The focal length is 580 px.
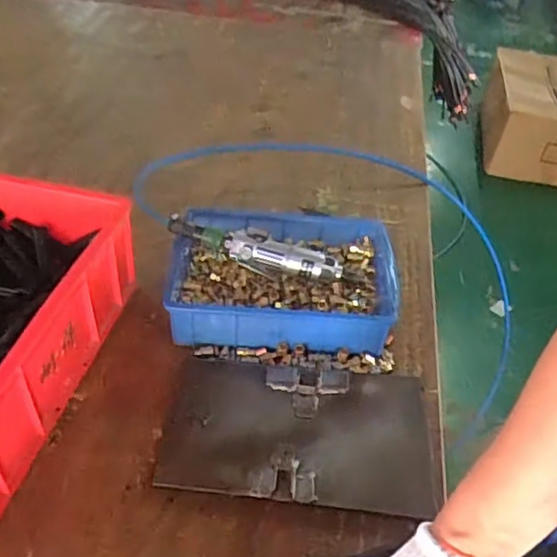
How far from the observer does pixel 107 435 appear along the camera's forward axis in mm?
667

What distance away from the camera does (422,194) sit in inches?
42.49

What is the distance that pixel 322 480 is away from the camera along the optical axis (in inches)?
24.44

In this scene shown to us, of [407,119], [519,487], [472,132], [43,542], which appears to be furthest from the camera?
[472,132]

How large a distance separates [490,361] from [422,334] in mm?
1038

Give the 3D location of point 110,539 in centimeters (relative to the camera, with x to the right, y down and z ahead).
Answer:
(-17.1, 26.6, 59.3)

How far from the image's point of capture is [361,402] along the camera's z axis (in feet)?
2.29

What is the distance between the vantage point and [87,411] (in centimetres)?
68.3

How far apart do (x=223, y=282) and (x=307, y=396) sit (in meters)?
0.21

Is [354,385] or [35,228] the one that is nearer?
[354,385]

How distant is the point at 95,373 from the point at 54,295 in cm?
13.0

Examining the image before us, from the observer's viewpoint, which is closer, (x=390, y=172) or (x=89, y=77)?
(x=390, y=172)

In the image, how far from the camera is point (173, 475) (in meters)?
0.62

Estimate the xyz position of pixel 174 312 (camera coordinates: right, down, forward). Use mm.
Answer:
(-129, 43, 722)

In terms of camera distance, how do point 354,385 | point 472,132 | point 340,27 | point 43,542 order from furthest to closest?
point 472,132, point 340,27, point 354,385, point 43,542

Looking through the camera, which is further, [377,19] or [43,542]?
[377,19]

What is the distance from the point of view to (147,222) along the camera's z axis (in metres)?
0.90

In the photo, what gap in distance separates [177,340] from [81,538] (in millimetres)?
262

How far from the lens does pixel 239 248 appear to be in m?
0.79

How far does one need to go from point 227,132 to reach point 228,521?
87.1cm

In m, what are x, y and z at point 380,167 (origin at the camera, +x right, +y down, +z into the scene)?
(0.190, -0.206, 1.084)

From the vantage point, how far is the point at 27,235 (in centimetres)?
81.0

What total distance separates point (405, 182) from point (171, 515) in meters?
0.74
